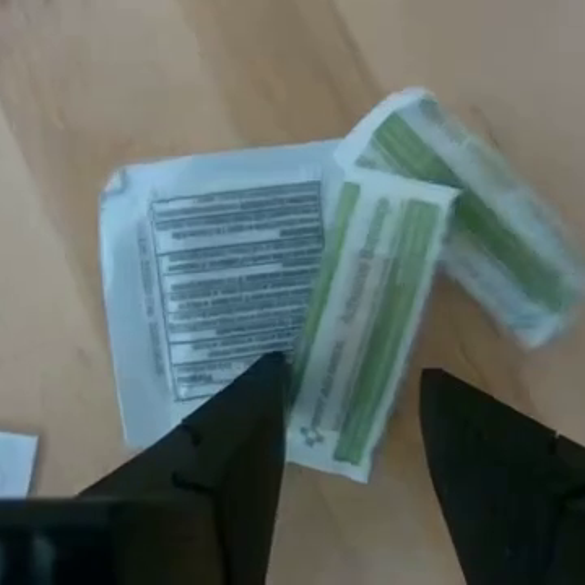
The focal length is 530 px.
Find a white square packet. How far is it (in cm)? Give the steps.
Pixel: (205, 293)
Edges: (106, 308), (313, 285)
Size in the image = √((313 - 106)² + (308 - 285)²) = 208 px
True size ≈ 4.3 cm
Depth = focal length · true size / size in the image = 530 · 4.3 / 208 = 11.0 cm
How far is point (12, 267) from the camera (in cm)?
10.8
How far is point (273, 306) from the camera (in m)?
0.111
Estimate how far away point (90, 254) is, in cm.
11.0
